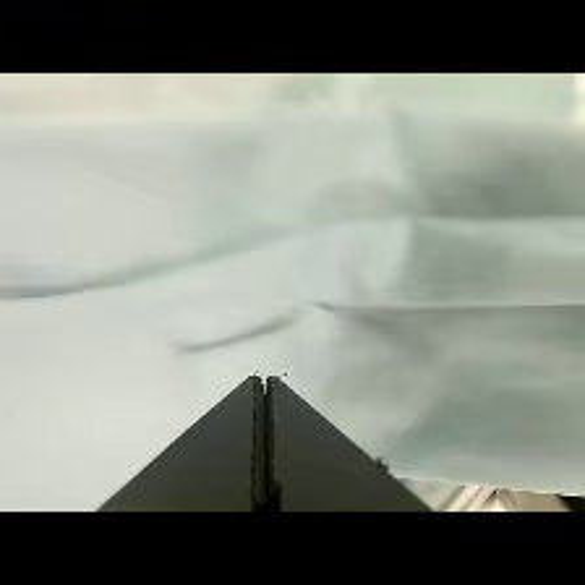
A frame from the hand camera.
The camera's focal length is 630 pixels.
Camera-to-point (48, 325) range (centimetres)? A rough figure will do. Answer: 25cm
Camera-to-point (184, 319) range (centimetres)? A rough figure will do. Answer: 29cm
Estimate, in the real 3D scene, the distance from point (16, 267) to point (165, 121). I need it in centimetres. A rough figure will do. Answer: 8cm
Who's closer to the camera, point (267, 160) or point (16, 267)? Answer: Point (16, 267)
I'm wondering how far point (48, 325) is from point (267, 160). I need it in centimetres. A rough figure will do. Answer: 12cm
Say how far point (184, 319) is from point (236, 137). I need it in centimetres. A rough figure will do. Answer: 9cm
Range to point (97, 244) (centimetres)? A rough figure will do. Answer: 25cm
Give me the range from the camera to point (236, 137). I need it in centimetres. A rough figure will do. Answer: 27cm
